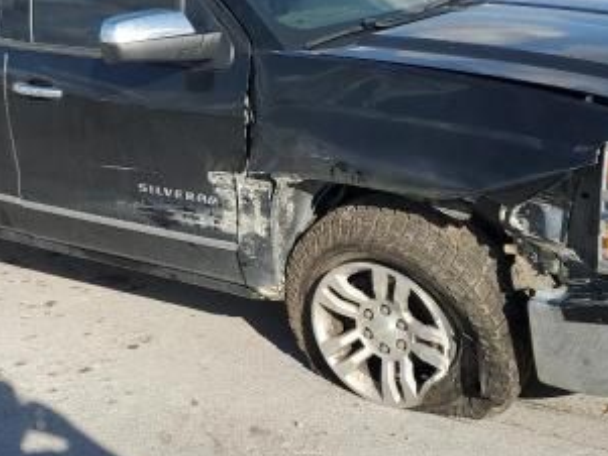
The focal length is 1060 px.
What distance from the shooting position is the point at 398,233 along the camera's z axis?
11.9ft

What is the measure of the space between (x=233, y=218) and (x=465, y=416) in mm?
1104

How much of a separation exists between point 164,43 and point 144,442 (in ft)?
4.68

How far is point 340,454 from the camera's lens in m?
3.68

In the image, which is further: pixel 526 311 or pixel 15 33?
pixel 15 33

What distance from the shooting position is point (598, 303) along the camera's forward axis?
329 cm

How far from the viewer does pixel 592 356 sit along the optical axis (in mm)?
3366

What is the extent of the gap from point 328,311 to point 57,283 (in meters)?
1.98

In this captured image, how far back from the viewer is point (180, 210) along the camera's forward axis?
13.5ft

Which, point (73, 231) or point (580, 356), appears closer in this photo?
point (580, 356)

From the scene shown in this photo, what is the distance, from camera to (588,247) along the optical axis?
3261 millimetres

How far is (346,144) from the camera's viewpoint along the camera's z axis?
11.8 feet

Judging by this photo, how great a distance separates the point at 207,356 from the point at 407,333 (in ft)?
3.42

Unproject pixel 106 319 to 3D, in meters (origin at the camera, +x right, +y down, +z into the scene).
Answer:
(-0.92, 0.43, 4.91)

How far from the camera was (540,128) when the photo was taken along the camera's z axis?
3.22m

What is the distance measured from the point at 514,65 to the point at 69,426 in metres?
2.05

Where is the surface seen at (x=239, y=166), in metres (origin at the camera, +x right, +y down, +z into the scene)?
(-0.24, -0.23, 3.89)

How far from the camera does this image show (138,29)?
367 centimetres

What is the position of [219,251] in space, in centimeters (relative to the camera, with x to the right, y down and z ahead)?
(-33, 9, 409)

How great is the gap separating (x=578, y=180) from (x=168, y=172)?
1.60 m
